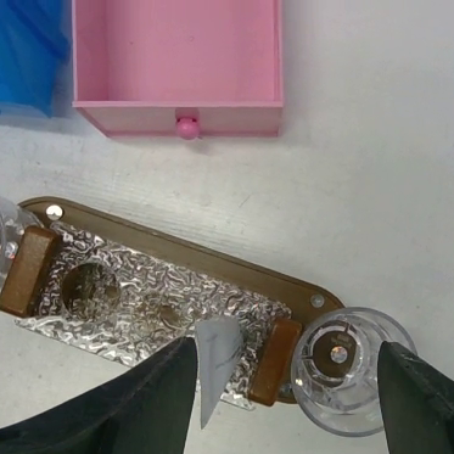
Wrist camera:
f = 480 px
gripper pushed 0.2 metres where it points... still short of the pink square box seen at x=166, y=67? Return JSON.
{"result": true}
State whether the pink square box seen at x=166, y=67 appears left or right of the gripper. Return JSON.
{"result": "left"}
